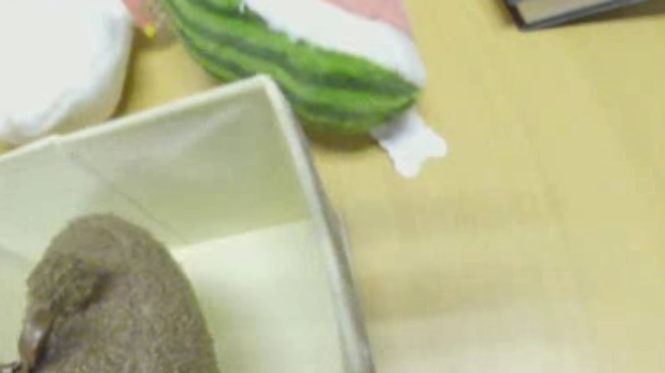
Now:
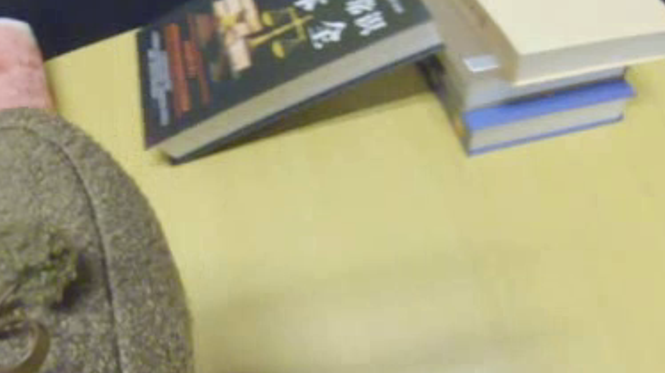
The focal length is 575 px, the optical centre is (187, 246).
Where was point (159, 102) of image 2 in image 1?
out of view
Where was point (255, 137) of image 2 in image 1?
[609, 16]
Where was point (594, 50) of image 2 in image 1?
out of view
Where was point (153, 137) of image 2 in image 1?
out of view
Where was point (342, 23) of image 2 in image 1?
out of view
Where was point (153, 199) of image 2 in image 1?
[515, 69]
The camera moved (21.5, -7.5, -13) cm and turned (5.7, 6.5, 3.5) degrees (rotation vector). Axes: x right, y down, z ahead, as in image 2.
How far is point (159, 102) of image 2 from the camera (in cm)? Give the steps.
Match in image 1: out of view, so can't triangulate
Depth ≈ 50.6 cm
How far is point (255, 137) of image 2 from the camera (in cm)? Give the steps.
Match in image 1: (609, 16)
Lens distortion: too large to triangulate
Depth ≈ 50.9 cm
